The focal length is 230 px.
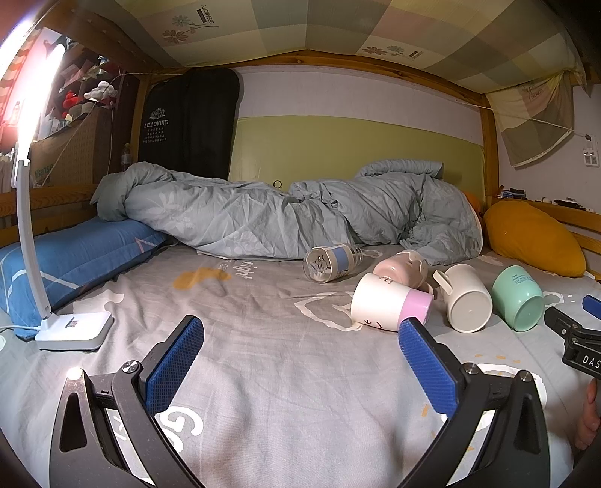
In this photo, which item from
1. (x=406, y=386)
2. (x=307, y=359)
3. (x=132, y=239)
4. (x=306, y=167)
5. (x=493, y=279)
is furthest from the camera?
(x=306, y=167)

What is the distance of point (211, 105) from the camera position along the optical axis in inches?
33.98

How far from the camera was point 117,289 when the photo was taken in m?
0.35

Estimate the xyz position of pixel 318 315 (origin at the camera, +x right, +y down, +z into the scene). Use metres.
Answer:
(0.030, 0.100, 0.350)

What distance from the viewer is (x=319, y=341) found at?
0.916 ft

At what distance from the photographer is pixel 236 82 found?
0.85m

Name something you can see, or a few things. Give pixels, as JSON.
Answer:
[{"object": "white desk lamp", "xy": [73, 330]}]

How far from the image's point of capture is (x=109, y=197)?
52.0 centimetres

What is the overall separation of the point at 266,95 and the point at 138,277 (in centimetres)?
96.8

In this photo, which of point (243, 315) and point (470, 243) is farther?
point (470, 243)

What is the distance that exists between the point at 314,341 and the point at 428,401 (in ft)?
0.53

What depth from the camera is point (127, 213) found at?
0.56 m

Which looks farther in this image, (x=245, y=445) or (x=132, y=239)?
(x=132, y=239)

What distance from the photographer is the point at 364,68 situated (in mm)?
861

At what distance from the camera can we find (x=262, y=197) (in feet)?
2.17

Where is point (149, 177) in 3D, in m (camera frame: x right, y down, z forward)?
(-0.460, -0.226, 0.578)

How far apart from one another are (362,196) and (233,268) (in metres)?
0.47

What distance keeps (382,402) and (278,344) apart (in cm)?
14.3
